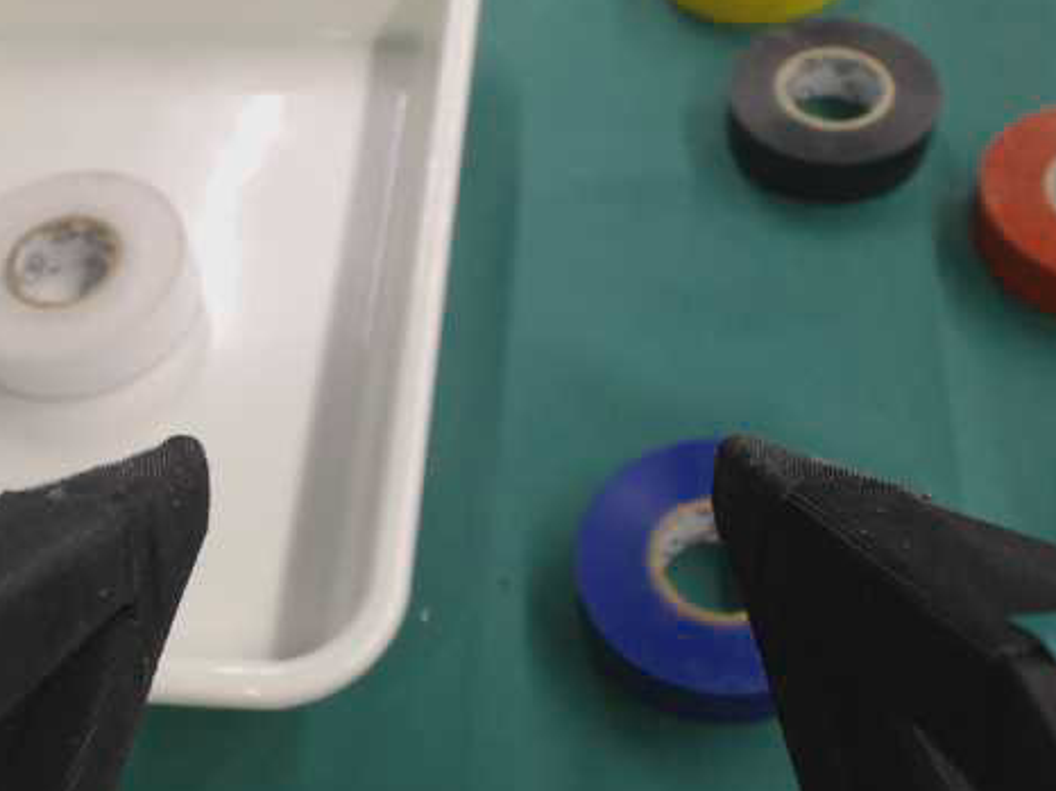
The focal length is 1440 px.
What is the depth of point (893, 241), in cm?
45.0
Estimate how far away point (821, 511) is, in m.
0.131
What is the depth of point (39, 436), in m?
0.435
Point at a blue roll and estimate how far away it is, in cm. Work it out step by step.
Location: (683, 653)
Edge pixels: (636, 460), (689, 715)
Size in the image = √((689 - 636)² + (715 - 460)²) = 260 px
Real size ≈ 7.0 cm
Depth = focal length · real size / size in the image = 1440 · 7.0 / 260 = 38.8 cm
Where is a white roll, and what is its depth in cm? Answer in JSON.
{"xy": [69, 284], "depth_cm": 44.7}
